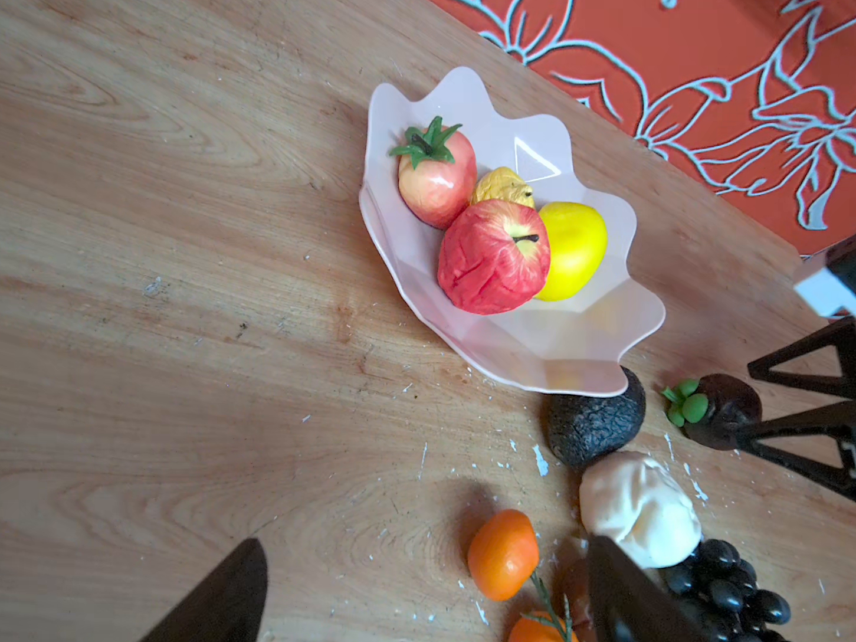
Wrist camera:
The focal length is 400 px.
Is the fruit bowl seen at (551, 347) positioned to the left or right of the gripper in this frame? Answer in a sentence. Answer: The fruit bowl seen at (551, 347) is positioned to the gripper's right.
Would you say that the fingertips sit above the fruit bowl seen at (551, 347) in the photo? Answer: No.
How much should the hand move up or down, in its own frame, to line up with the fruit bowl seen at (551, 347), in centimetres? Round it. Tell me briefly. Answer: Shift 5 cm down.
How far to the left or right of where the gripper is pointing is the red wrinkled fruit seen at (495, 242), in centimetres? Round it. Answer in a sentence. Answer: With respect to the gripper tips, the lateral displacement of the red wrinkled fruit seen at (495, 242) is 5 cm right.
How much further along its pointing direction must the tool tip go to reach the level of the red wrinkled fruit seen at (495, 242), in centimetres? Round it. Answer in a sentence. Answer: Depth-wise, along the approach, the red wrinkled fruit seen at (495, 242) lies in front of the fingers by 18 cm.
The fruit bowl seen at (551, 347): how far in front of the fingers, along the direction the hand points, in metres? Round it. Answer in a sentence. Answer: To be level with the fruit bowl seen at (551, 347), the gripper must still advance 0.20 m.
